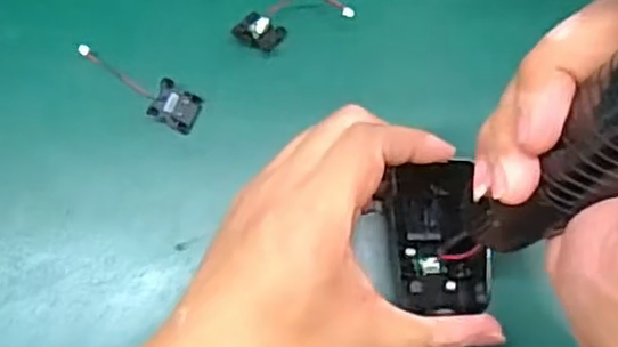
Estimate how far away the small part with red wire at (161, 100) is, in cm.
41.5
